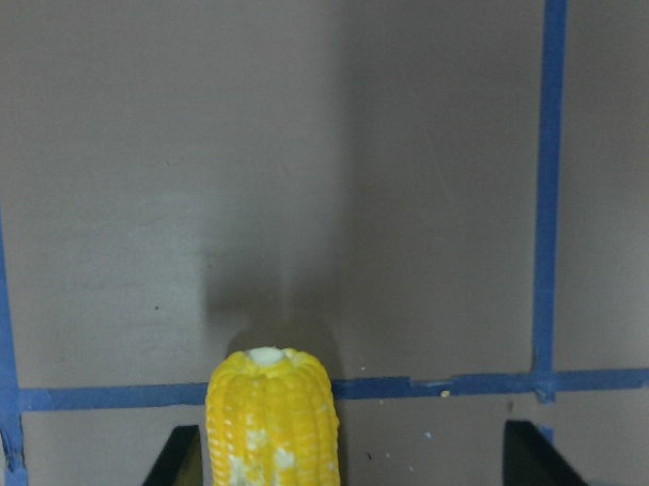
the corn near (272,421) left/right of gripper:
left
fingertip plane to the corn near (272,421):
0.6 in
